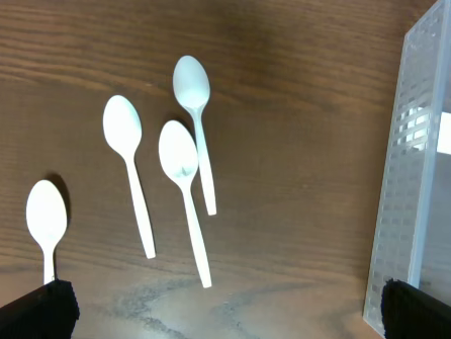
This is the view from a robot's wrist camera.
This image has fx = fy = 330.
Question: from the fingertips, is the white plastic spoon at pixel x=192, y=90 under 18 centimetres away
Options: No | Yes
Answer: No

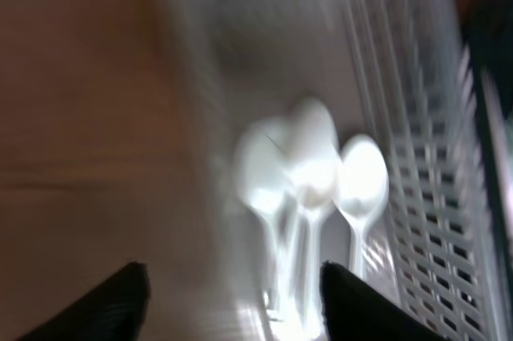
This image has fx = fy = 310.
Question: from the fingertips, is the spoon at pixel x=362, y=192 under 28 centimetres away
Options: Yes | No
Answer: Yes

